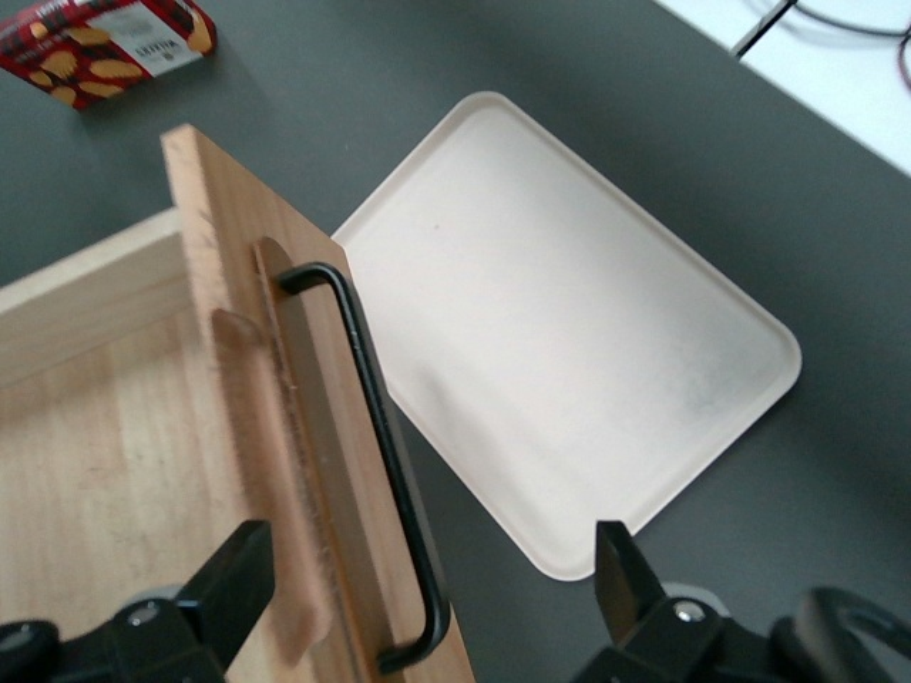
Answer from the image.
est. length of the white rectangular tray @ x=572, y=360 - 39 centimeters
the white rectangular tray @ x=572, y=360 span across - 27 centimeters
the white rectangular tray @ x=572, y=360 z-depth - 47 centimeters
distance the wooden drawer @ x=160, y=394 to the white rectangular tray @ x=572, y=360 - 31 centimeters
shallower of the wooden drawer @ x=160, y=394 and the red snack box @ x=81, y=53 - the wooden drawer
